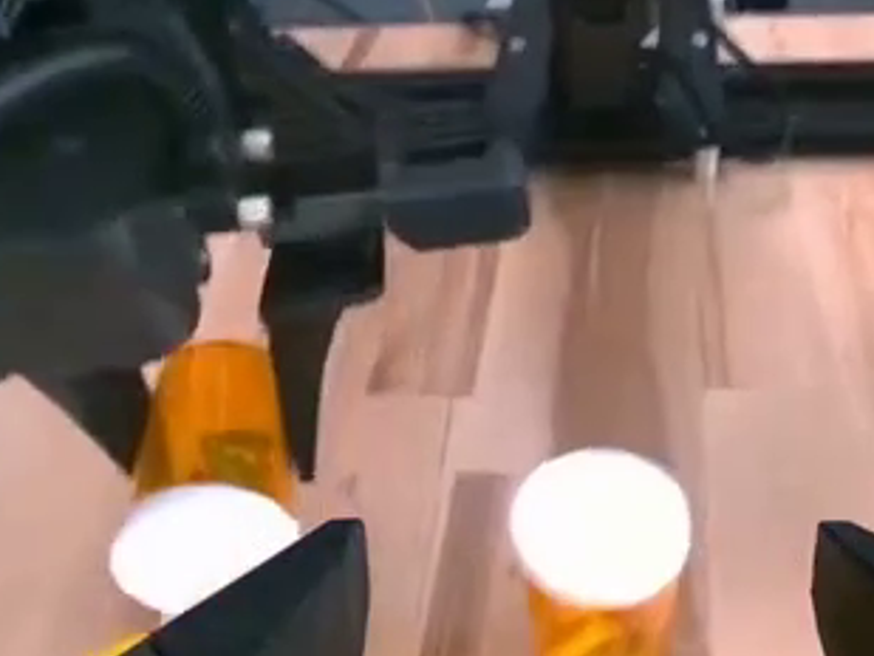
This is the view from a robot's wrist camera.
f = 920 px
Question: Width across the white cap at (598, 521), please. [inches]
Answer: Something like 1.7 in.

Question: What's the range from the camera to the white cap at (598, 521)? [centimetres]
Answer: The depth is 23.0 cm.

